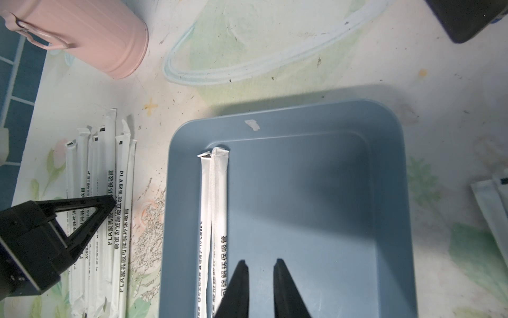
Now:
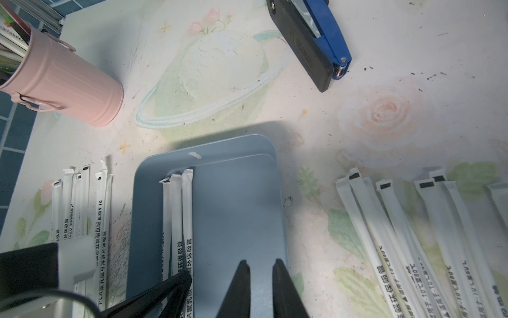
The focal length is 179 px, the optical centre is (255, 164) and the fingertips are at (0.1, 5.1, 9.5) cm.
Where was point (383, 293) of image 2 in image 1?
out of view
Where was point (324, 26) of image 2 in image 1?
out of view
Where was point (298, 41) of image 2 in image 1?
out of view
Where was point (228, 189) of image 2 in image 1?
[294, 177]
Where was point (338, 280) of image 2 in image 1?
out of view
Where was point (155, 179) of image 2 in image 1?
[193, 152]
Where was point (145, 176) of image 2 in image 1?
[181, 147]
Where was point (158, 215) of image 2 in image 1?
[195, 199]
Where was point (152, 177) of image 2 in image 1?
[189, 149]
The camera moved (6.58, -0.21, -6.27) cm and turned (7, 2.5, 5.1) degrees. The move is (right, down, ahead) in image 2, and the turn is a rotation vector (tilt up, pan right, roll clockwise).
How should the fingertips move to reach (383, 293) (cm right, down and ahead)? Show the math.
In image 1: out of view, so can't triangulate
Depth by eye ≈ 17.0 cm
Right of the camera ≈ 12.2 cm
Down from the camera ≈ 11.5 cm
Offset = (right, down, depth) - fingertips = (12.2, 11.5, 17.0) - (0.1, 5.1, 9.5) = (12.1, 6.4, 7.5) cm
Between the fingers? no
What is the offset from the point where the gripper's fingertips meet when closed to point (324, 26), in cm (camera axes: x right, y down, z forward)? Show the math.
In image 1: out of view, so can't triangulate
Depth by eye ≈ 21.4 cm
Right of the camera ≈ 8.2 cm
Down from the camera ≈ -15.4 cm
Offset = (right, down, depth) - fingertips = (8.2, -15.4, 21.4) - (0.1, 5.1, 9.5) = (8.1, -20.5, 11.9) cm
Between the fingers? no
